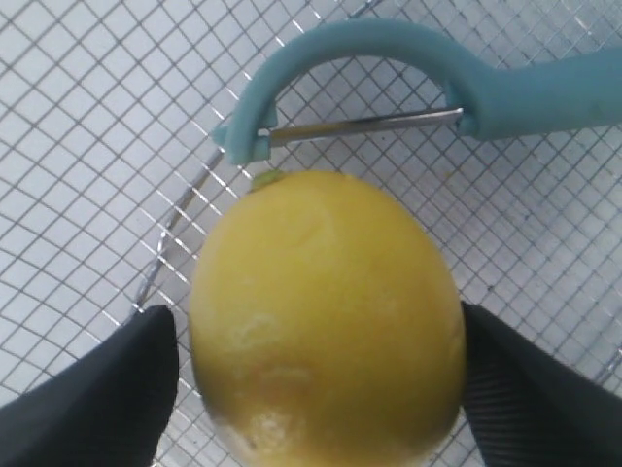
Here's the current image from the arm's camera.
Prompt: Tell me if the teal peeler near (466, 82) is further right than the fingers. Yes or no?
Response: yes

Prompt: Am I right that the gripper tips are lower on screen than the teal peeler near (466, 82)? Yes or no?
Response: yes

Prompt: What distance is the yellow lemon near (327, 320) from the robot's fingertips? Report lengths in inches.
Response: 1.5

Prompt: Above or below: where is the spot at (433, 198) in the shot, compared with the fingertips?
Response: above

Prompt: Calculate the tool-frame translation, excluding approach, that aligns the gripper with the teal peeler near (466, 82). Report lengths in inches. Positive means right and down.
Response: 1.5, -2.4

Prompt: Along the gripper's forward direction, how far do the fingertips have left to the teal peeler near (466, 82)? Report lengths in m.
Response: 0.023

